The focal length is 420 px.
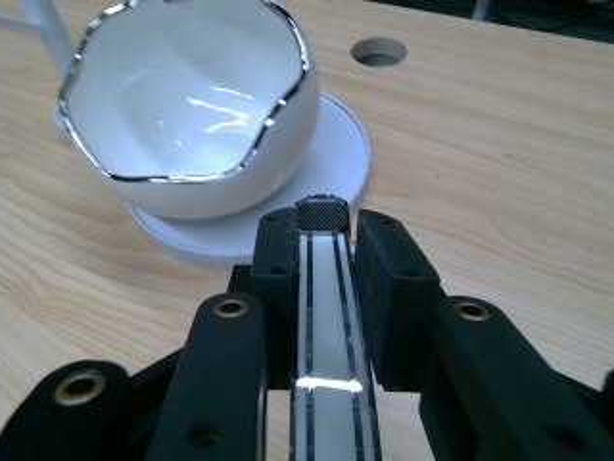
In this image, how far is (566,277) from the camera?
233mm

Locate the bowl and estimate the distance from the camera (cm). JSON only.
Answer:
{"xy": [183, 95], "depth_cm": 27.6}

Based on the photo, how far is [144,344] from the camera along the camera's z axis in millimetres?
220

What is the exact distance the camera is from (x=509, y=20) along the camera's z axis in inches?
63.98

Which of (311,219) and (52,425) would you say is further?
(311,219)

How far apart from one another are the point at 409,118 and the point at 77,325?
0.264 metres

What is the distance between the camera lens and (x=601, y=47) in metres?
0.361

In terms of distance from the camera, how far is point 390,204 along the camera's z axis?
0.269 metres

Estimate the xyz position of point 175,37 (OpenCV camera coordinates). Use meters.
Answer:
(-0.081, -0.119, 0.254)

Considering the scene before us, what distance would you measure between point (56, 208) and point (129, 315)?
110 mm

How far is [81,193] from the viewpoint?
0.952 ft

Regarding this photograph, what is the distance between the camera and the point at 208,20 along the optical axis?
245 millimetres

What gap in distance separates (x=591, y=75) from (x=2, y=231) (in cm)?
45.5

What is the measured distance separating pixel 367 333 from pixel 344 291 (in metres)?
0.011

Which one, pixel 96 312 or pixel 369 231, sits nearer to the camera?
pixel 369 231

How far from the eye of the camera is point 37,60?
1.326 ft

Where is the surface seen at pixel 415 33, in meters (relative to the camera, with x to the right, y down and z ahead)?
(0.101, -0.184, 0.391)

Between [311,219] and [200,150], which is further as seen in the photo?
[200,150]
